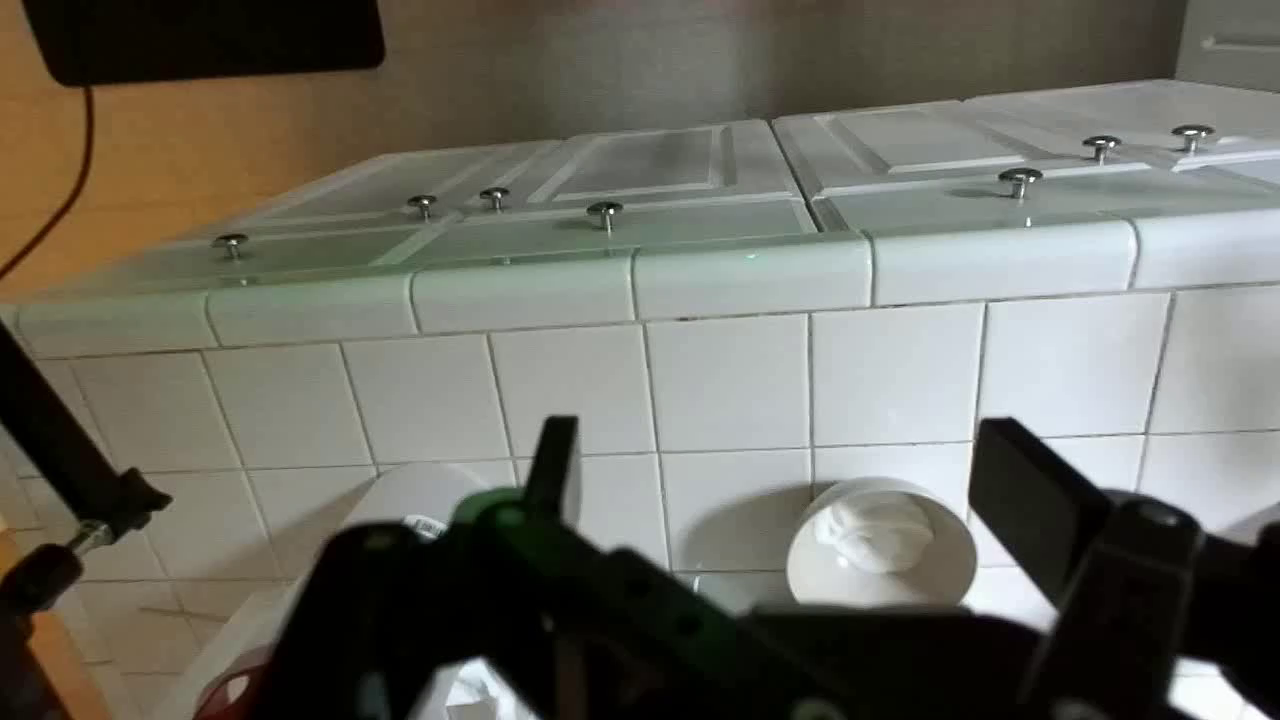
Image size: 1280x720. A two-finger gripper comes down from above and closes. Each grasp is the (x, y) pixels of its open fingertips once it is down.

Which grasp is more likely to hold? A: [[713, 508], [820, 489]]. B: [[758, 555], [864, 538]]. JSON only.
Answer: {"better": "B", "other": "slips"}

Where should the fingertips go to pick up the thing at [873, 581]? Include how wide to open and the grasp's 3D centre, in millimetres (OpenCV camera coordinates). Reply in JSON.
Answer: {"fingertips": [[892, 500], [910, 460]], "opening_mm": 35, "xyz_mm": [181, 83, 513]}

